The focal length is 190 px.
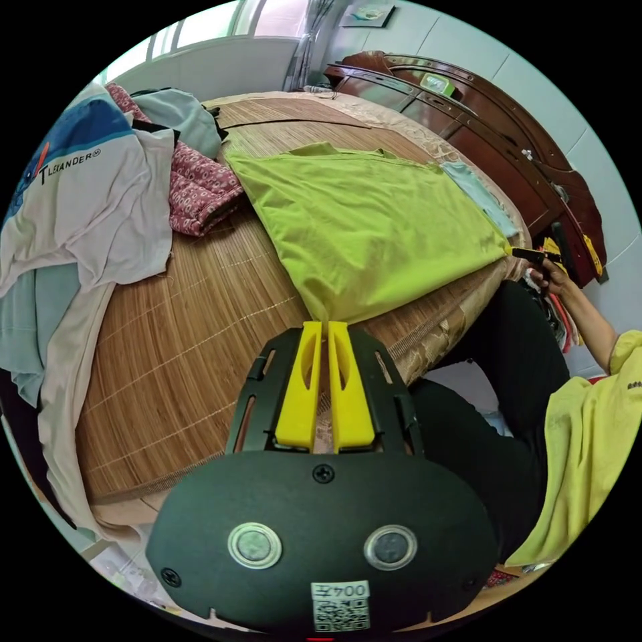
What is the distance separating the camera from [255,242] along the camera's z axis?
0.267m

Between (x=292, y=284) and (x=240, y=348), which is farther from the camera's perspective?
(x=292, y=284)

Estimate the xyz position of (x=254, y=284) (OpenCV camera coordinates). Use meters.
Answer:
(-0.095, -0.059, 0.242)

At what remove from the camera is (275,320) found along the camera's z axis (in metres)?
0.230

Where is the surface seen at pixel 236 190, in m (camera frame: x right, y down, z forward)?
(-0.150, -0.233, 0.251)

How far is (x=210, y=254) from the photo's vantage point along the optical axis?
0.245 metres

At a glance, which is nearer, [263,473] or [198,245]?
[263,473]

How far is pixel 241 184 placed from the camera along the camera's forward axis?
0.836 feet

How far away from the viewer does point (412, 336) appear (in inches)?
10.45

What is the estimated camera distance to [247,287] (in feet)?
0.784

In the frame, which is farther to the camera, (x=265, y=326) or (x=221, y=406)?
(x=265, y=326)

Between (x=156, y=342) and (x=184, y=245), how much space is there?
16.3 cm

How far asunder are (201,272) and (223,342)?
115mm

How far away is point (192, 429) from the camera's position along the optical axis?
16.8 centimetres

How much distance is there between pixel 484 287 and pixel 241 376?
1.770 feet

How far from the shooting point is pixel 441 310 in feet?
0.976

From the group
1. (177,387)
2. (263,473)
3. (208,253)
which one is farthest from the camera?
(208,253)

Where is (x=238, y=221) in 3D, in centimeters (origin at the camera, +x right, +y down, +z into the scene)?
(-14.8, -18.4, 27.6)

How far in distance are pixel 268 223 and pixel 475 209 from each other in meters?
0.733

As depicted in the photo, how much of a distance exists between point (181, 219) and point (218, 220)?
6.5 cm

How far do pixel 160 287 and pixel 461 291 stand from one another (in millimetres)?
541

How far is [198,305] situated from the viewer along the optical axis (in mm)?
219

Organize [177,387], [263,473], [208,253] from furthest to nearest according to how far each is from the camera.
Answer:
[208,253], [177,387], [263,473]
